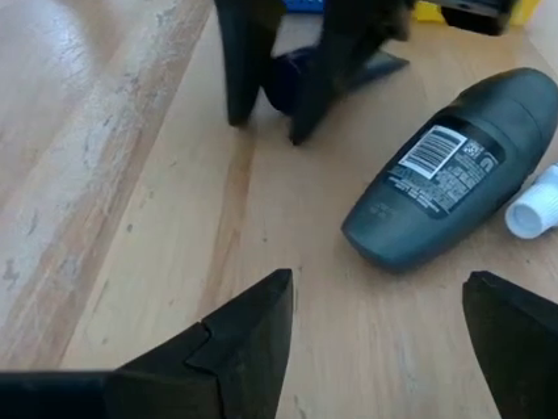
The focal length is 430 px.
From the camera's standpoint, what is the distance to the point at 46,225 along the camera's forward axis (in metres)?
0.176

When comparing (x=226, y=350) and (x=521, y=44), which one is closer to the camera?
(x=226, y=350)

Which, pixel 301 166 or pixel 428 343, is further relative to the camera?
pixel 301 166

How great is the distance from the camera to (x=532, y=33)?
297mm

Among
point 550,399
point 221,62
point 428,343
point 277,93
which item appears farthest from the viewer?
point 221,62

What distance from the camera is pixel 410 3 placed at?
6.33 inches

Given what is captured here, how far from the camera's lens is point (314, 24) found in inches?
12.05

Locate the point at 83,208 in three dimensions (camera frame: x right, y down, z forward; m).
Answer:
(-0.076, 0.000, 0.181)

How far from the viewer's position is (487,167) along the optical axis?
0.467 feet

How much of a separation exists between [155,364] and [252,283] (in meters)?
0.089

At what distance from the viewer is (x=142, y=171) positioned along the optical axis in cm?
19.6

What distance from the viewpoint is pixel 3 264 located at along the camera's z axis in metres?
0.163

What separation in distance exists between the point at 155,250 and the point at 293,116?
0.083 meters

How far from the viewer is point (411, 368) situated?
0.127 meters

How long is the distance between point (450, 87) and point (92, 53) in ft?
0.707

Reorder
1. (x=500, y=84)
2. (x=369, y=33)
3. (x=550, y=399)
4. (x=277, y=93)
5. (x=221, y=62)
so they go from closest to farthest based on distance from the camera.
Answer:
(x=550, y=399)
(x=500, y=84)
(x=369, y=33)
(x=277, y=93)
(x=221, y=62)

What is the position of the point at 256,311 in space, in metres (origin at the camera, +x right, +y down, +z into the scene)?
(-0.004, 0.019, 0.082)

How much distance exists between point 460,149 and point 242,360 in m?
0.112

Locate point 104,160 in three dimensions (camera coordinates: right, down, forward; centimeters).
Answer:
(-7.6, -2.1, 20.2)

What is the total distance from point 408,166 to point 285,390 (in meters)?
0.085

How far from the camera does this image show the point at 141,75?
0.838 feet

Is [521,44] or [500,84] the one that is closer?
[500,84]
